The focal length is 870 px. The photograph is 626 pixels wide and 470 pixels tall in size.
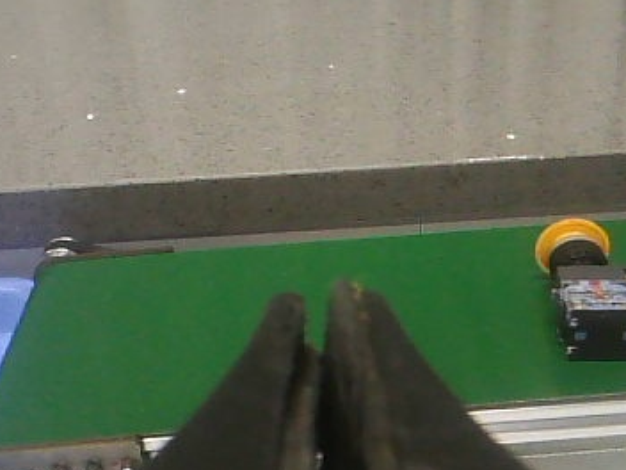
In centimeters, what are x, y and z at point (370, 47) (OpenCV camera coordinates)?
(5.1, -16.6, 76.2)

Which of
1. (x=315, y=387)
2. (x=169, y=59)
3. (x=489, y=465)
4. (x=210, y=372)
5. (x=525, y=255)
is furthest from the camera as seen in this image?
(x=169, y=59)

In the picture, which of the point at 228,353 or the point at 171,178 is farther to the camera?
the point at 171,178

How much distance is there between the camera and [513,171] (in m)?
0.553

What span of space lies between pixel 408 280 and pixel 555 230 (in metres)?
0.085

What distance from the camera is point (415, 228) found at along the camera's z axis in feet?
1.860

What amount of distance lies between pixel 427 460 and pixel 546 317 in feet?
1.270

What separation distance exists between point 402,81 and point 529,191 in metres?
0.168

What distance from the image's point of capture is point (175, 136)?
603 mm

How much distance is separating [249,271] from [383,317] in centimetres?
39.2

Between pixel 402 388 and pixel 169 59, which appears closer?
pixel 402 388

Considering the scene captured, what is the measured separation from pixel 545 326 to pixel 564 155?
15.4 cm

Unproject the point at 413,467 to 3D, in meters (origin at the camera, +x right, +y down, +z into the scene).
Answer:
(0.008, 0.019, 0.074)

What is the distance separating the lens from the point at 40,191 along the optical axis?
0.544m

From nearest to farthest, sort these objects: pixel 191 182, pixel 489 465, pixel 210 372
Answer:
1. pixel 489 465
2. pixel 210 372
3. pixel 191 182

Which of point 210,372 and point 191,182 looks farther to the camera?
point 191,182

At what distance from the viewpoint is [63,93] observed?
690mm

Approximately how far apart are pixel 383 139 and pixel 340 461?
49.6 centimetres

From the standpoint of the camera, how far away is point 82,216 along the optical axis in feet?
1.816

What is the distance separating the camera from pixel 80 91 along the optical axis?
0.688 metres

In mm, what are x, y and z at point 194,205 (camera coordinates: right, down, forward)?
(-75, -19, 554)

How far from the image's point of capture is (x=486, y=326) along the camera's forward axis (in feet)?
1.447

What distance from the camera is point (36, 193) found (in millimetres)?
545
